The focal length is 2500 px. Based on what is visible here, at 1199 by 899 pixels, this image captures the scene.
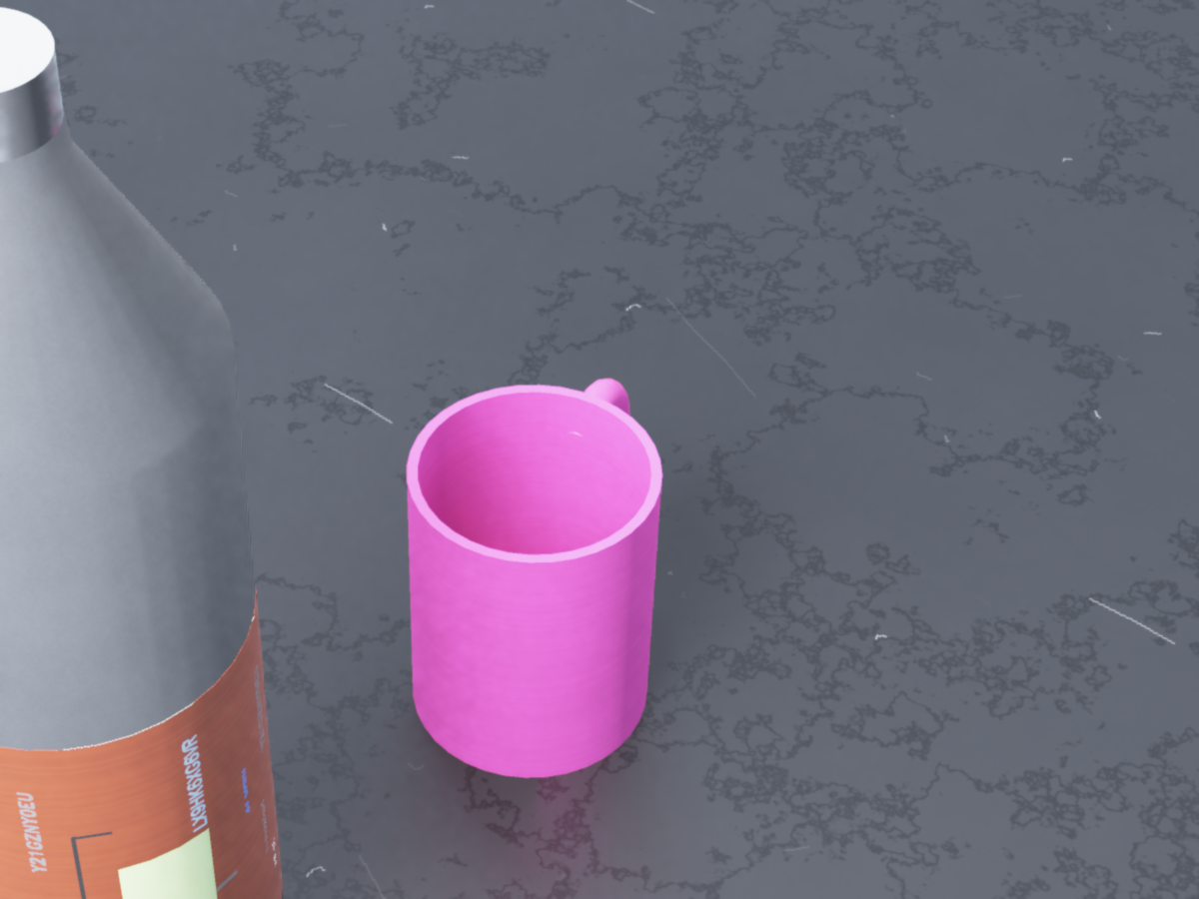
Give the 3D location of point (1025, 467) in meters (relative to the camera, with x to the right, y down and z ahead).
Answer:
(0.146, 0.006, 0.857)

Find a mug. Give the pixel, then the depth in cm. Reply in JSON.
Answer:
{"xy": [533, 621], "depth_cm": 70.5}

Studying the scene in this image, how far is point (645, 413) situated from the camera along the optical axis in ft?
2.858

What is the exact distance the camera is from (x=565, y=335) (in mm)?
899

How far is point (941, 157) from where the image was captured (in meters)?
0.984

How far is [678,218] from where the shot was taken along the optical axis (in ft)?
3.119

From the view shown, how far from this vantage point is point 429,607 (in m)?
0.723

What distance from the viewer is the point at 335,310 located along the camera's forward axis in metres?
0.905

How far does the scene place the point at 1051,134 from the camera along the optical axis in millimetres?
997

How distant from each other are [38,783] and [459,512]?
8.71 inches

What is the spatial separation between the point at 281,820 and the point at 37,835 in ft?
0.544

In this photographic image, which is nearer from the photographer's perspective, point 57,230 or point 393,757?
point 57,230

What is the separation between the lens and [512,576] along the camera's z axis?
69.3 centimetres

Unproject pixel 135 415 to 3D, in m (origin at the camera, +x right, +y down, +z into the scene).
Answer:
(-0.094, -0.007, 0.509)

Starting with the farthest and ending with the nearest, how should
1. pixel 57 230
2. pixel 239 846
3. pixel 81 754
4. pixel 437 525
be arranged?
pixel 437 525 → pixel 239 846 → pixel 81 754 → pixel 57 230

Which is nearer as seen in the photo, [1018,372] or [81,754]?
[81,754]

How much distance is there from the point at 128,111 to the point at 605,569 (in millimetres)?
383

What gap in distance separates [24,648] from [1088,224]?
540 mm
